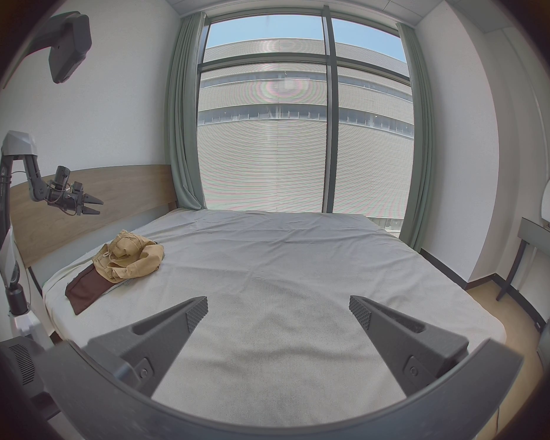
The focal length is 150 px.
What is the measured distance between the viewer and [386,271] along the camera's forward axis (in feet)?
1.754

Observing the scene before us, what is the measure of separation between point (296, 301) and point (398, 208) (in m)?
1.657

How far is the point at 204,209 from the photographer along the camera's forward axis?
5.022 ft

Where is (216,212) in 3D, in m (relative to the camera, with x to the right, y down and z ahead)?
(-0.559, -0.076, 1.422)

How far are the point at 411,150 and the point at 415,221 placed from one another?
0.767m

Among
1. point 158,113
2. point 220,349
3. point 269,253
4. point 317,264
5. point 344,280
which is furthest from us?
point 158,113

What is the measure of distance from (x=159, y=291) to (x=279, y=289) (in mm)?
419

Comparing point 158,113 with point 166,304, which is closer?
point 166,304

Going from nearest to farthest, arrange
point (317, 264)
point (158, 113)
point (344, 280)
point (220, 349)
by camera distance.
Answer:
point (220, 349) < point (344, 280) < point (317, 264) < point (158, 113)

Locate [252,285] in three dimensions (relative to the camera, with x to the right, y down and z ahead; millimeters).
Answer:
(-78, 223, 493)

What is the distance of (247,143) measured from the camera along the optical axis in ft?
4.648

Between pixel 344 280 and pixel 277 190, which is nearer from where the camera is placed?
pixel 344 280

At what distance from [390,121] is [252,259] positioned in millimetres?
1825

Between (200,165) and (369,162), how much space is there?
172.6 cm

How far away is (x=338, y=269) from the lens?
577 millimetres

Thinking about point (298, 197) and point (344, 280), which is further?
point (298, 197)

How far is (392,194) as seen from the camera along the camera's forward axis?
4.466 ft

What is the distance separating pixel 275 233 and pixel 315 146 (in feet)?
3.387

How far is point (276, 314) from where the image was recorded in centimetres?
38.1

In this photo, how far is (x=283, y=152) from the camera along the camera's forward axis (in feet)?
4.736

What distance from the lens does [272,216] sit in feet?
4.291

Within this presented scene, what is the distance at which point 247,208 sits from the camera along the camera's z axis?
62.91 inches

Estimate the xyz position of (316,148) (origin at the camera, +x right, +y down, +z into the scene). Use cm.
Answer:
(41.3, -72.2, 142.5)
